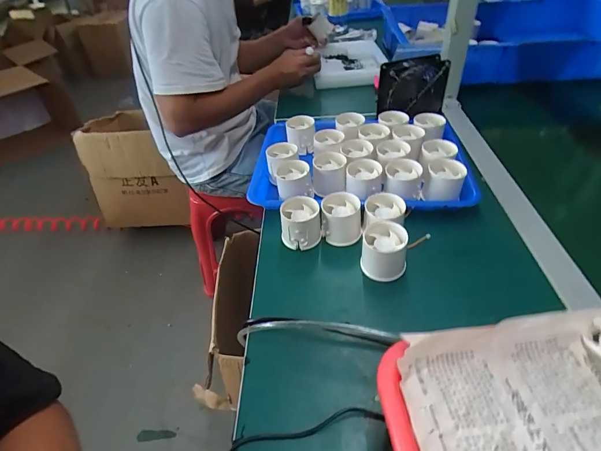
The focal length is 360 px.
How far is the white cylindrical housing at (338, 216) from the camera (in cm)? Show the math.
Edges: (342, 191), (342, 247)
True span ≈ 7.6 cm
Span in pixels = 247 − 191 = 56 px
Distance from the camera = focal length × true span / span in pixels = 360 × 7.6 / 56 = 48.9 cm
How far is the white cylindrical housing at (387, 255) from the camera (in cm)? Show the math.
Edges: (384, 220), (384, 282)
True span ≈ 7.6 cm
Span in pixels = 282 − 220 = 62 px
Distance from the camera = focal length × true span / span in pixels = 360 × 7.6 / 62 = 44.1 cm
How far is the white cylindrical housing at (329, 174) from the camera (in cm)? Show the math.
Edges: (325, 151), (325, 196)
True span ≈ 7.2 cm
Span in pixels = 196 − 151 = 45 px
Distance from the camera = focal length × true span / span in pixels = 360 × 7.2 / 45 = 57.6 cm
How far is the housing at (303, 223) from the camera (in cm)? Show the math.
Edges: (301, 195), (301, 251)
True span ≈ 7.6 cm
Span in pixels = 251 − 195 = 56 px
Distance from the camera = focal length × true span / span in pixels = 360 × 7.6 / 56 = 48.9 cm
